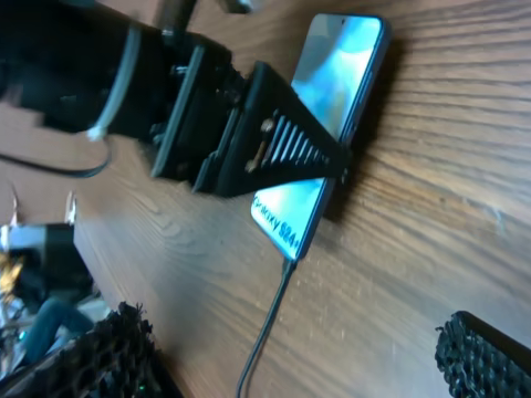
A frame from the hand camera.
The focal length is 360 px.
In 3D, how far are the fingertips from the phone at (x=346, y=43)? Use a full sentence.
The straight-line distance between the gripper tips and the phone at (x=346, y=43) is 178 millimeters.

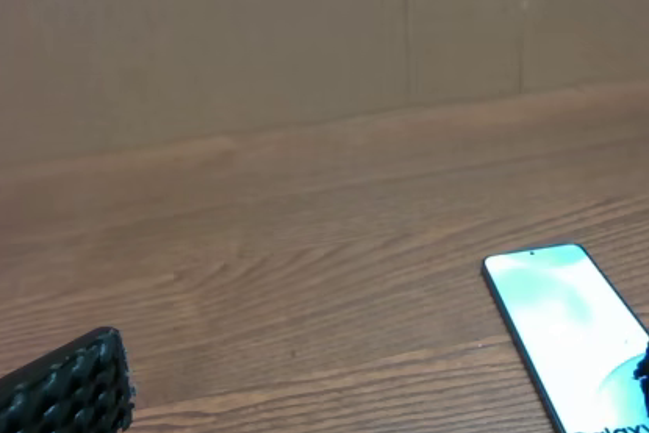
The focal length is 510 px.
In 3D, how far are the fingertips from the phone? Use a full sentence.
The straight-line distance between the gripper tips and the phone is 245 millimeters.

